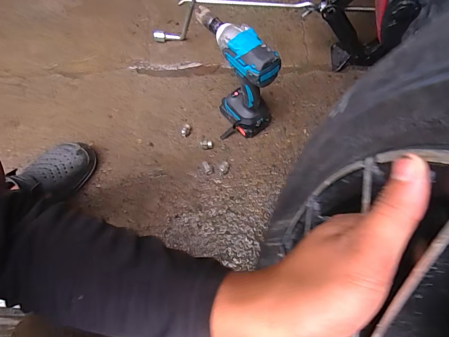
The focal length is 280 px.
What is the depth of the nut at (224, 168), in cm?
62.3
